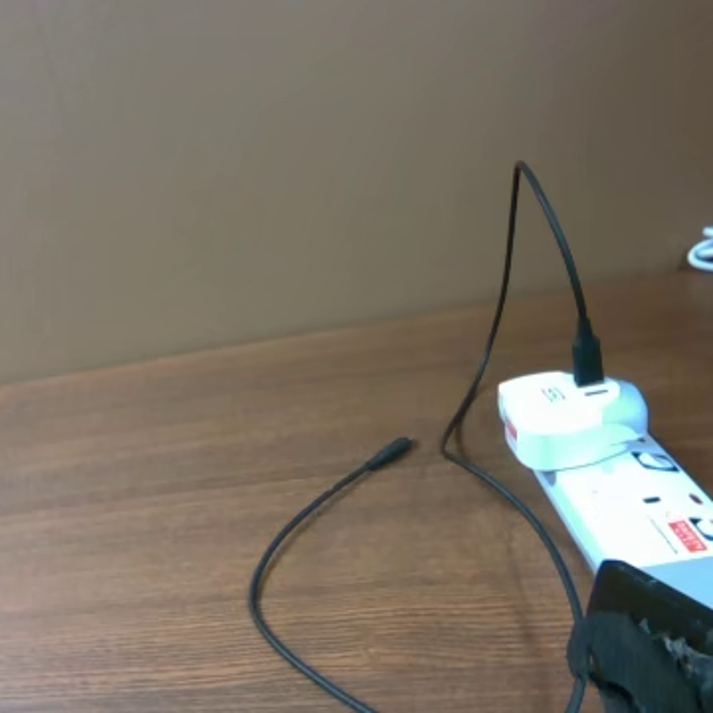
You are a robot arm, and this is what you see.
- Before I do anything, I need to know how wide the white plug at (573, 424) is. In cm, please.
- Approx. 4.8cm.
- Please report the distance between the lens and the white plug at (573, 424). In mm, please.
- Approx. 329mm.
